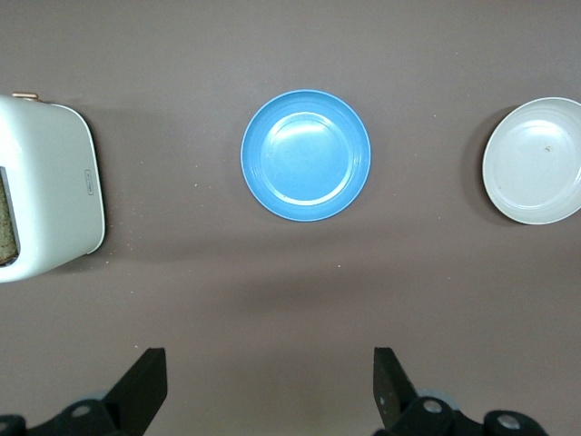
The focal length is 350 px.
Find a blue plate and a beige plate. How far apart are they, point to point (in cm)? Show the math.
Blue plate: pixel (306, 154), depth ≈ 55.5 cm
Beige plate: pixel (534, 161), depth ≈ 56.3 cm
Offset across the image ≈ 36.9 cm
Depth offset = 56.3 − 55.5 = 0.8 cm
Total distance = √(offset across the image² + depth offset²) = √(36.9² + 0.8²) = 36.9 cm
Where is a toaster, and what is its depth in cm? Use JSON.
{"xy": [50, 200], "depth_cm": 43.2}
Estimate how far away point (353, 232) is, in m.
0.587
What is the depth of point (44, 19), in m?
0.515
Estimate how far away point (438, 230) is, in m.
0.589
